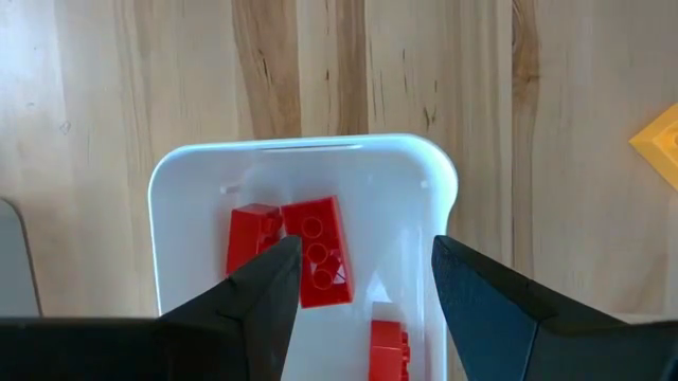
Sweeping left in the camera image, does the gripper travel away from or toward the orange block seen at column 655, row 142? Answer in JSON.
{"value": "away from"}

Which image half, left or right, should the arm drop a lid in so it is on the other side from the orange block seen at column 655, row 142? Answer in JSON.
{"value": "left"}

